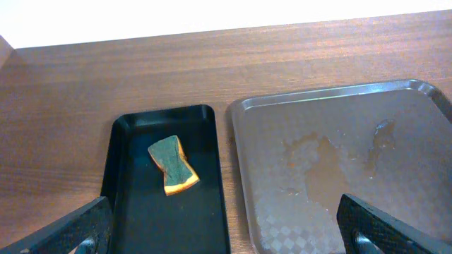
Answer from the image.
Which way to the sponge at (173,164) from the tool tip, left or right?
Left.
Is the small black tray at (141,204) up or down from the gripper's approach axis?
Down.
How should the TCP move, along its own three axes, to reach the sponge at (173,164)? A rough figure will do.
0.09 m left, 0.15 m down, 0.24 m forward.
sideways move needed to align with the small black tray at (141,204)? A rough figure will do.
0.14 m left.
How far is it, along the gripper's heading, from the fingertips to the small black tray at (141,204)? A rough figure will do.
0.20 m.
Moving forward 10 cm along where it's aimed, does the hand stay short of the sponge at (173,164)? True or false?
True.
